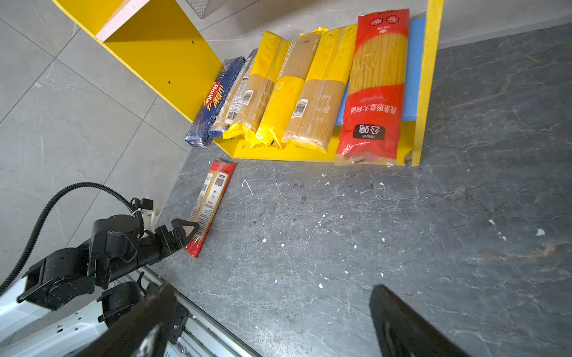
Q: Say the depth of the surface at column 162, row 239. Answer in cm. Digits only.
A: 46.7
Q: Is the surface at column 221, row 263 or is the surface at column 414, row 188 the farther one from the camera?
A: surface at column 221, row 263
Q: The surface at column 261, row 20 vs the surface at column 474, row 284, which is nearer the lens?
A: surface at column 474, row 284
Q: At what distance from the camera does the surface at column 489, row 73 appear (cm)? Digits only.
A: 39.4
